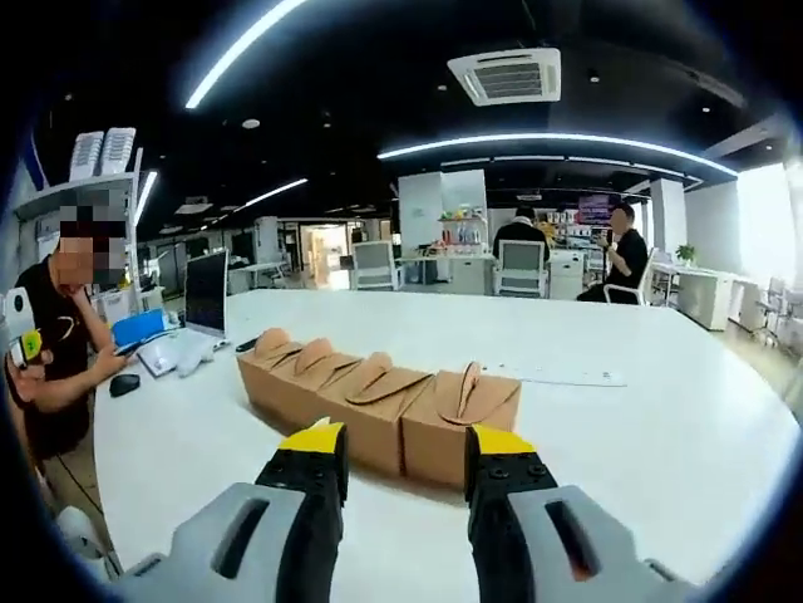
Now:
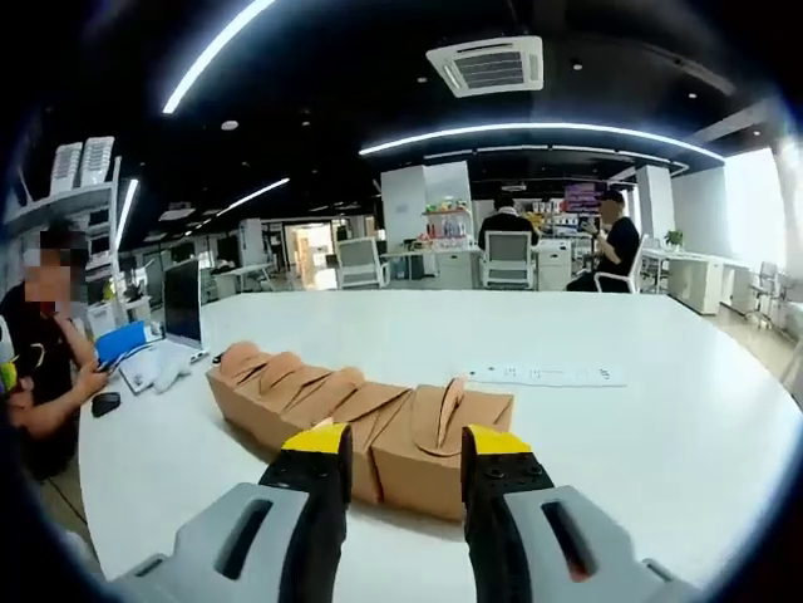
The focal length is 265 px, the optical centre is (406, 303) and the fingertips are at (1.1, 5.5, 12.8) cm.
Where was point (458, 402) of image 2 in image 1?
[475, 383]
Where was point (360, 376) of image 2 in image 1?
[389, 361]
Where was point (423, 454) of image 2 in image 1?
[447, 423]
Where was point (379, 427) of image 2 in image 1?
[407, 403]
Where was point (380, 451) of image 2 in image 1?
[410, 421]
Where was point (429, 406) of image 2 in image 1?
[450, 387]
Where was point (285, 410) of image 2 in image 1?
[319, 389]
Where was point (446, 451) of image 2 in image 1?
[466, 420]
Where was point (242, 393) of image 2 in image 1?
[277, 375]
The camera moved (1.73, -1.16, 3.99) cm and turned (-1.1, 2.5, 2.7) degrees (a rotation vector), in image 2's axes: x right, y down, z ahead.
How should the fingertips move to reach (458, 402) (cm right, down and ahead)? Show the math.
Same point in image 1: (475, 383)
Lens distortion: small
Without the rotation = (475, 383) rotated by (1.1, -2.5, -2.7) degrees = (466, 374)
Shift in y = 374 - 402 = -28 px
Pixels from centre = 374 - 303 = 71 px
Depth = (focal length * move down - pixels from centre * move ahead) / shift = (265 * (-1.16) - 71 * 3.99) / (-28) = (-307.4 - 283.29) / (-28) = -590.69 / (-28) = 21.1 cm
Right of the camera ≈ 4.4 cm
Down from the camera ≈ 8.4 cm
From the fingertips = (right, down, depth) - fingertips = (4.4, 8.4, 21.1) - (1.1, 5.5, 12.8) = (3.3, 2.9, 8.3) cm
Between the fingers? no
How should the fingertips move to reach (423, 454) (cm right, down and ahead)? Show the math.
Same point in image 1: (447, 423)
Lens distortion: too large to triangulate
Depth by eye ≈ 16.5 cm
Right of the camera ≈ 1.2 cm
Down from the camera ≈ 10.6 cm
From the fingertips = (right, down, depth) - fingertips = (1.2, 10.6, 16.5) - (1.1, 5.5, 12.8) = (0.1, 5.1, 3.7) cm
Between the fingers? no
